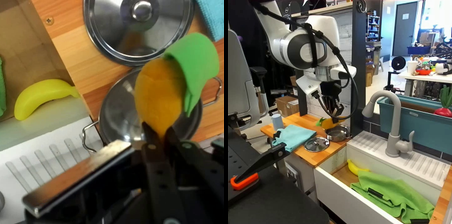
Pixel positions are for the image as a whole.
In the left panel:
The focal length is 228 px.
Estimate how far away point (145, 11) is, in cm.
20.1
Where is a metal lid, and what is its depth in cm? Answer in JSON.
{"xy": [120, 28], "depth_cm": 20.6}
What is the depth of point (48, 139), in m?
0.251
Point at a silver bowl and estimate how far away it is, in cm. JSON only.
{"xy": [116, 107], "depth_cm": 22.6}
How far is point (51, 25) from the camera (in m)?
0.201
